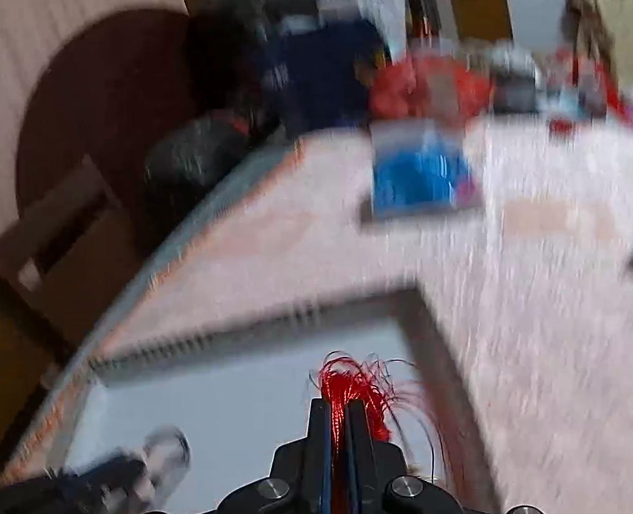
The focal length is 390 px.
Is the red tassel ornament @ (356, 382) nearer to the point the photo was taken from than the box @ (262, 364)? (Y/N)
Y
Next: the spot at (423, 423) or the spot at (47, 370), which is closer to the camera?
Going with the spot at (423, 423).
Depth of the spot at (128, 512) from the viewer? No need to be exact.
I'd estimate 21 cm.
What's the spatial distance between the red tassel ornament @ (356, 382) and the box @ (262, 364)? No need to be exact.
20 cm or so.
